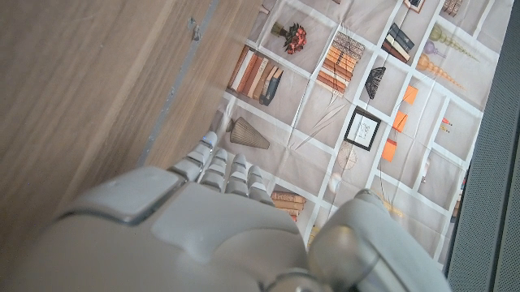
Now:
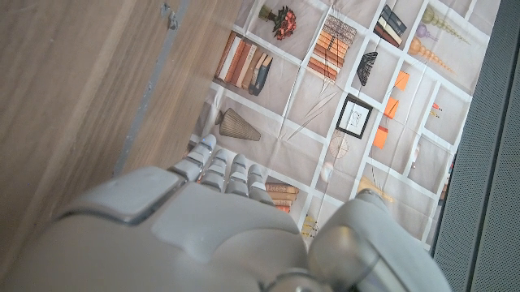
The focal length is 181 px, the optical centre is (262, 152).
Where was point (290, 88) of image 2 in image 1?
[299, 99]
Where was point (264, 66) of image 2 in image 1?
[275, 78]
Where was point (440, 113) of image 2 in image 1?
[450, 128]
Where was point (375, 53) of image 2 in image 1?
[383, 68]
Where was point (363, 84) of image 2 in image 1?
[371, 98]
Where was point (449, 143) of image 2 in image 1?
[461, 159]
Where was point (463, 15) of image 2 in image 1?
[471, 34]
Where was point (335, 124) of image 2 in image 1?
[344, 135]
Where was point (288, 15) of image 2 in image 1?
[299, 31]
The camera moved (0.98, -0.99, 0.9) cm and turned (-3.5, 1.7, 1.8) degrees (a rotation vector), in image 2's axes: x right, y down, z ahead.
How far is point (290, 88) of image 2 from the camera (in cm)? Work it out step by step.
In image 1: (299, 99)
Lens distortion: small
With the camera's turn undone = (299, 99) rotated by (3.5, -1.7, -1.8) degrees = (292, 86)
Disparity in x = 292 - 290 = 2 px, too small to triangulate
Estimated depth ~ 54.5 cm
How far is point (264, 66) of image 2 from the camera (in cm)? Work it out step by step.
In image 1: (275, 78)
Lens distortion: small, but non-square pixels can throw off triangulation
Estimated depth ~ 53.2 cm
